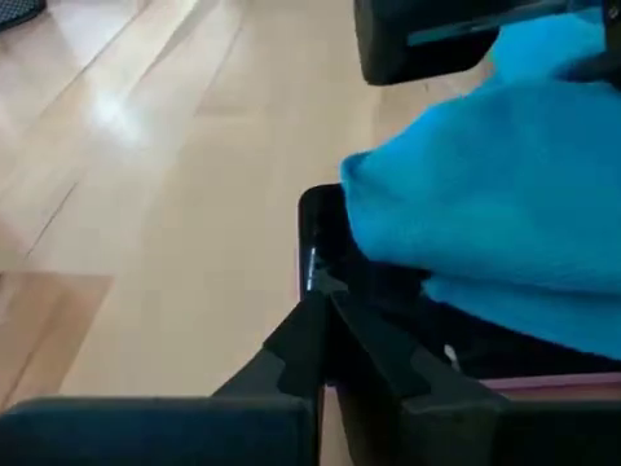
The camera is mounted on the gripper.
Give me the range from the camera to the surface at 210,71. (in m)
0.198 m
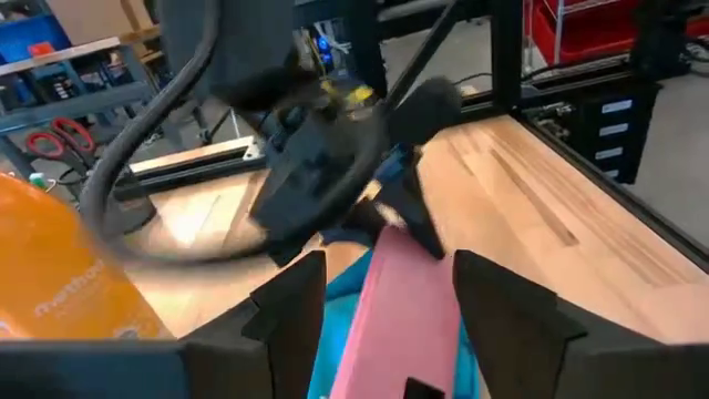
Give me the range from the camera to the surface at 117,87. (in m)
2.664 m
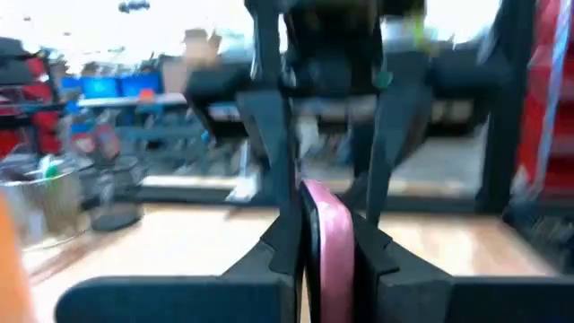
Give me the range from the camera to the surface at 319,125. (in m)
0.200 m
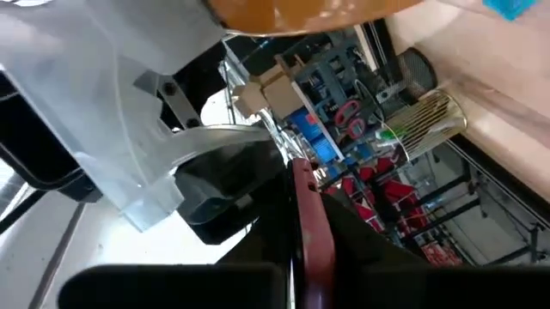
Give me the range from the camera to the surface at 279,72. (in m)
3.057 m
